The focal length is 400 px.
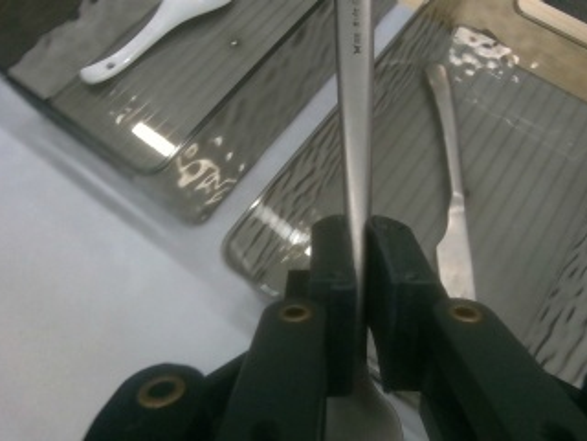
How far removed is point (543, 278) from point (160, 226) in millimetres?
239

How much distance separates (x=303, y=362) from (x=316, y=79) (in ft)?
0.80

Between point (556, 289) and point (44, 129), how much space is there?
348 mm

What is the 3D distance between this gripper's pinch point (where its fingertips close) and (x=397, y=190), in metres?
0.16

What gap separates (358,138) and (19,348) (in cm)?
24.2

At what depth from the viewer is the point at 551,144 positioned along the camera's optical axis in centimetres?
26.5

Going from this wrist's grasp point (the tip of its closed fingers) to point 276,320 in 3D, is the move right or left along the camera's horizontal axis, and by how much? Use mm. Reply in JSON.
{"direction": "left", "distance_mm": 20}

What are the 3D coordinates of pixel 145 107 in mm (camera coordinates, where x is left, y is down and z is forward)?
(103, -79, 288)

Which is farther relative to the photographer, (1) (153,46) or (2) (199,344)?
(1) (153,46)

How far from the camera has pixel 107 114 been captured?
0.29 metres

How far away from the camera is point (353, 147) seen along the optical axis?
9.2 centimetres

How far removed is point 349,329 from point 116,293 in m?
0.21

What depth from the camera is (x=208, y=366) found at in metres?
0.23

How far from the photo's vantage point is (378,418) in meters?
0.09

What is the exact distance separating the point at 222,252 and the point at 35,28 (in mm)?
205

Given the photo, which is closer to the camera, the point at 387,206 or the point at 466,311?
the point at 466,311

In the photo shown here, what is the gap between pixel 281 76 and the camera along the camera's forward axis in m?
0.23

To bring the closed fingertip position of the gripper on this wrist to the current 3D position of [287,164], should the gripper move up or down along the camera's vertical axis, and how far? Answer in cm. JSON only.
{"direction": "up", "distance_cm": 3.2}

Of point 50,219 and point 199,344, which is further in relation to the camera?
point 50,219

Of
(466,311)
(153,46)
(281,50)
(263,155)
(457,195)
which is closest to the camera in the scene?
(466,311)

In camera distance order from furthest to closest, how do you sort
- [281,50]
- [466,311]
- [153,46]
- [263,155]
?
1. [153,46]
2. [263,155]
3. [281,50]
4. [466,311]

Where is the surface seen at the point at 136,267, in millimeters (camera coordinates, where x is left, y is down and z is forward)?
(95, 29, 250)

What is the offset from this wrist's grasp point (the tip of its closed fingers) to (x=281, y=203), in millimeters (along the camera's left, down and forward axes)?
(22, -15, 84)

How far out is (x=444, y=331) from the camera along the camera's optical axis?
5.9cm

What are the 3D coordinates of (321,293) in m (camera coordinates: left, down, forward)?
(-0.005, 0.013, 0.070)

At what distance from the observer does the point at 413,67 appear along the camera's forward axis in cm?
26.7

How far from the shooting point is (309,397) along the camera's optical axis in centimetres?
4.9
